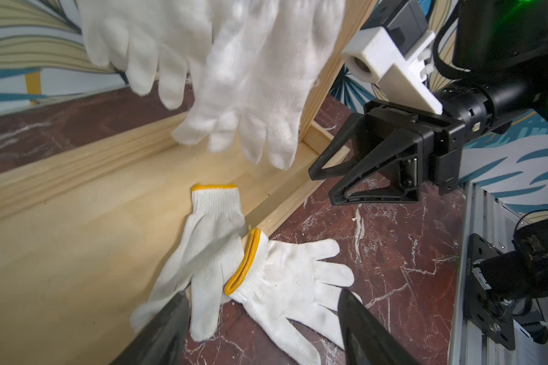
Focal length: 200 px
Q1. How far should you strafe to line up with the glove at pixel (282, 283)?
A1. 2.7 cm to the right.

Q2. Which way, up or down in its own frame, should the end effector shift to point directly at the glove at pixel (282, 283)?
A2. Down.

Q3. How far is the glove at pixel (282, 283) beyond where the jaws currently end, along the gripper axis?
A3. 12.8 cm.

